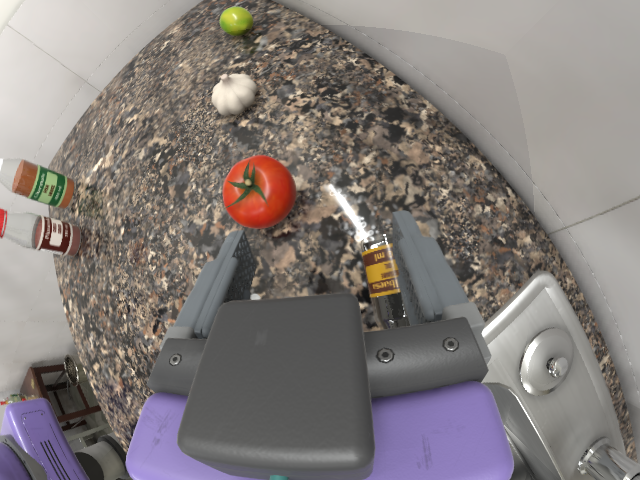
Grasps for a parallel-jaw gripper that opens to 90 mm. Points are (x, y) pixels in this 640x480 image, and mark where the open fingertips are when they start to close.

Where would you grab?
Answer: [[233, 232], [291, 158]]

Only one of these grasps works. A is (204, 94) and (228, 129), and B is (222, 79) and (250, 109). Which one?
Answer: B

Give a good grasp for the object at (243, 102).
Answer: [[219, 80], [250, 110]]

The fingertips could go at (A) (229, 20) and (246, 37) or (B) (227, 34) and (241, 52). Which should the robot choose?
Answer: A

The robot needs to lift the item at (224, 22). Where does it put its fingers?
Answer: [[218, 29], [259, 24]]

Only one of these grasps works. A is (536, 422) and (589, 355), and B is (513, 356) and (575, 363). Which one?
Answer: B

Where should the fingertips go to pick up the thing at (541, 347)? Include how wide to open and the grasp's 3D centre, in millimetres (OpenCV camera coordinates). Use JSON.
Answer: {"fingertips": [[514, 355], [572, 367]], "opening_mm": 82, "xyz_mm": [214, 115, 178]}

